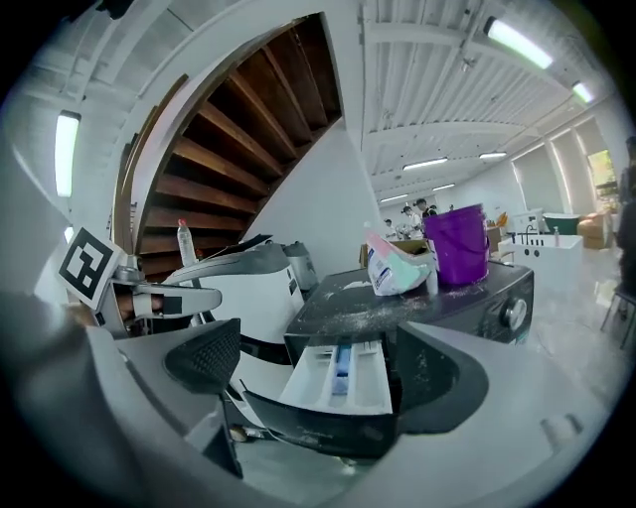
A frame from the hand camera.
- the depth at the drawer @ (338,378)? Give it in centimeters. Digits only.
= 20.0
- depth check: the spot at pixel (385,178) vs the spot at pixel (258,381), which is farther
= spot at pixel (385,178)
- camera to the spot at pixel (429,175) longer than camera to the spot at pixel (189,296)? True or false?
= True.
